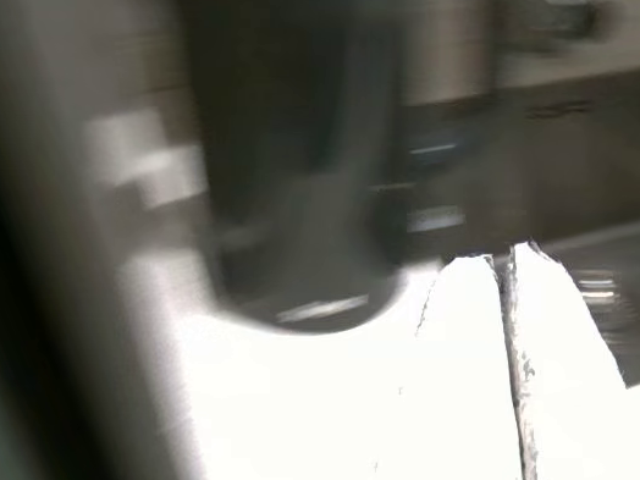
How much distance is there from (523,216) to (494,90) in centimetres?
40.9

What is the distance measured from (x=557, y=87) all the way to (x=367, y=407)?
1.574ft

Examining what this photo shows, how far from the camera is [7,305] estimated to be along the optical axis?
0.190m

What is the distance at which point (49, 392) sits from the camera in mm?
207

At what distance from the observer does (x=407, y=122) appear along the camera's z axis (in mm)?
456

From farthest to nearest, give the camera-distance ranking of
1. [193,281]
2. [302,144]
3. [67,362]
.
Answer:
[193,281]
[302,144]
[67,362]

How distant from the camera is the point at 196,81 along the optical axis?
1.350 feet

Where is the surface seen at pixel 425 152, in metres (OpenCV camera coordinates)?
(0.065, -0.052, 0.490)

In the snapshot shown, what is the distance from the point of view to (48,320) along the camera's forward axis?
0.201 meters

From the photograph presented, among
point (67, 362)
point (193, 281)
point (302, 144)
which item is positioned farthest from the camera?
point (193, 281)

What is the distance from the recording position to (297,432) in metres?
0.433

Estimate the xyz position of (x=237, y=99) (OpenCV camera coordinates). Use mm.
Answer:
(-39, -67, 407)

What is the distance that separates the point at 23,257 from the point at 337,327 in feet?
1.034

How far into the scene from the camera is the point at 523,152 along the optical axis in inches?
32.56

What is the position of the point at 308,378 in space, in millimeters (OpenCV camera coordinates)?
(-7, 81, 467)

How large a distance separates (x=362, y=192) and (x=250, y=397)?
132mm

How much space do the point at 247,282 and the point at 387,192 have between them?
9.7 cm

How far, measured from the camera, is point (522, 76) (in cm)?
79.5

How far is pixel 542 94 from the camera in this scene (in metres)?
0.796

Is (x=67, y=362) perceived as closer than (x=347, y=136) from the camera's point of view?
Yes

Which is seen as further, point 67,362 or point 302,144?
point 302,144

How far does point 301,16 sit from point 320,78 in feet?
0.106
